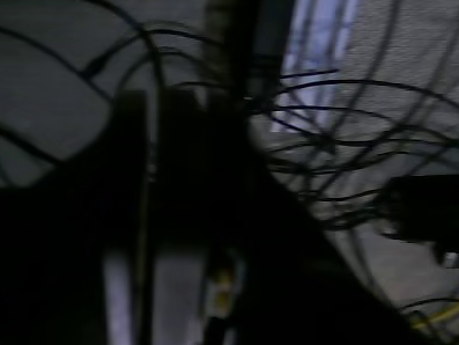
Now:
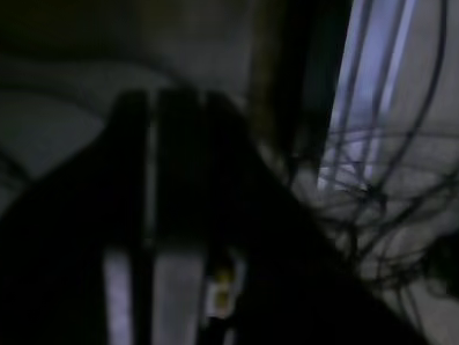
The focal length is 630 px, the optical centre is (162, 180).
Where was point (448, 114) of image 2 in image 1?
[402, 60]
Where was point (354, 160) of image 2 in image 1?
[308, 104]
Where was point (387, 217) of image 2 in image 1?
[340, 159]
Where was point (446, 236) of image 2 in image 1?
[398, 178]
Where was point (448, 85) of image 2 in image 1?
[402, 31]
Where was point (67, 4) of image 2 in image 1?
out of view
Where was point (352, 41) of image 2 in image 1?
out of view
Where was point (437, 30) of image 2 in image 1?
out of view
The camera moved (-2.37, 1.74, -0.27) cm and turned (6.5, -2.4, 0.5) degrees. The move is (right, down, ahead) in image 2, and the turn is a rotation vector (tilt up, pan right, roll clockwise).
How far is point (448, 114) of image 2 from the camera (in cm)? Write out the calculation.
In image 1: (402, 60)
Lens distortion: small
Corrected for the turn = (402, 60) rotated by (-6.5, 2.4, -0.5) degrees = (428, 129)
Parallax in x = 428 - 448 = -20 px
Pixels from centre = 428 - 162 = 266 px
Depth = (focal length * move right - pixels from centre * move ahead) / parallax = (630 * (-2.37) - 266 * (-0.27)) / (-20) = (-1493.1 - (-71.82)) / (-20) = -1421.28 / (-20) = 71.1 cm
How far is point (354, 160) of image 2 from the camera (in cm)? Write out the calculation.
In image 1: (308, 104)
Lens distortion: small
Corrected for the turn = (308, 104) rotated by (-6.5, 2.4, -0.5) degrees = (335, 174)
Parallax in x = 335 - 354 = -19 px
Pixels from centre = 335 - 162 = 173 px
Depth = (focal length * move right - pixels from centre * move ahead) / parallax = (630 * (-2.37) - 173 * (-0.27)) / (-19) = (-1493.1 - (-46.71)) / (-19) = -1446.39 / (-19) = 76.1 cm
